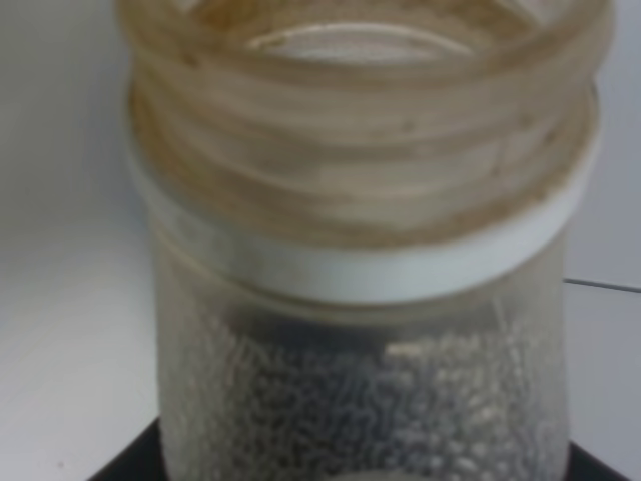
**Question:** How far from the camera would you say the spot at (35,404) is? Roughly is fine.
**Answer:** 202 millimeters.

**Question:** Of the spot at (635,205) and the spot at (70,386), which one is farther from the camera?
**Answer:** The spot at (635,205).

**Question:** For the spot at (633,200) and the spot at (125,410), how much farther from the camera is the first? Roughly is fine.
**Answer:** 33 millimeters.

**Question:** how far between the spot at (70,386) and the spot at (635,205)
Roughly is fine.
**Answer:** 232 millimeters.

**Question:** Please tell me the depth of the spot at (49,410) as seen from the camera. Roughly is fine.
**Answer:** 205 millimeters.

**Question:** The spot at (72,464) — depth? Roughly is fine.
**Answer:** 209 millimeters.

